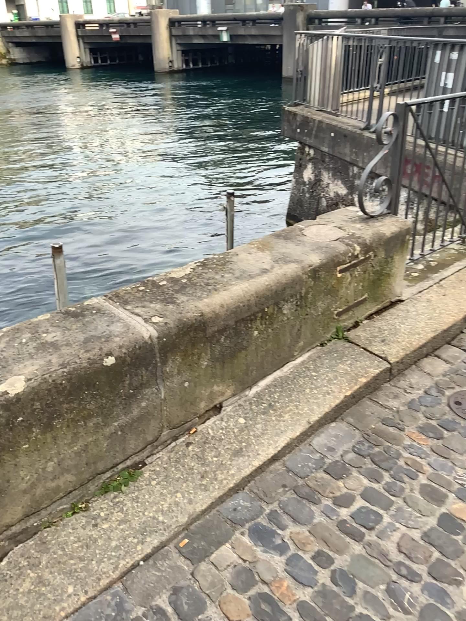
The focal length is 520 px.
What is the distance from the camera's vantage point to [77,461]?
1.83m

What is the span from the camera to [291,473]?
78.1 inches

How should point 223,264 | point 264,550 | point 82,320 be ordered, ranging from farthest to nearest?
1. point 223,264
2. point 82,320
3. point 264,550

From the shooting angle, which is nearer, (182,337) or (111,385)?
(111,385)

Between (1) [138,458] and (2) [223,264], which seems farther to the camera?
(2) [223,264]

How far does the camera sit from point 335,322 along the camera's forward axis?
259 centimetres

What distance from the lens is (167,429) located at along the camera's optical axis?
210 centimetres

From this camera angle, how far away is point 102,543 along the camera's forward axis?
1.72 meters

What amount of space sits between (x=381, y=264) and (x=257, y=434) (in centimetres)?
109

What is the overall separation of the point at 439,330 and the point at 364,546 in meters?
1.34

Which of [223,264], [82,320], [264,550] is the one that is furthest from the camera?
[223,264]

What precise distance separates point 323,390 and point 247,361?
1.23 ft

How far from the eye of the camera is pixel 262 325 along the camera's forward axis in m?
2.23

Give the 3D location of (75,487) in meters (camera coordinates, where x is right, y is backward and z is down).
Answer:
(-0.55, -1.82, 0.65)

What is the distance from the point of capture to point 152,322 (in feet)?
6.15

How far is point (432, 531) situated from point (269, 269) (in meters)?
1.18

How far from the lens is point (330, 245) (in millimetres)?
2561

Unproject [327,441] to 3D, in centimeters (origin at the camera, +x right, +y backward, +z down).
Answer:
(39, -212, 57)

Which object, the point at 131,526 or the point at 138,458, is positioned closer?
the point at 131,526

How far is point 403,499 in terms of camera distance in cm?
183

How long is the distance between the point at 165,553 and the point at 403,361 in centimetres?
138

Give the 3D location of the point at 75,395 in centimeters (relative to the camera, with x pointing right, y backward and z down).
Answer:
(-51, -169, 30)

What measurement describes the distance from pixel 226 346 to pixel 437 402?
995 mm
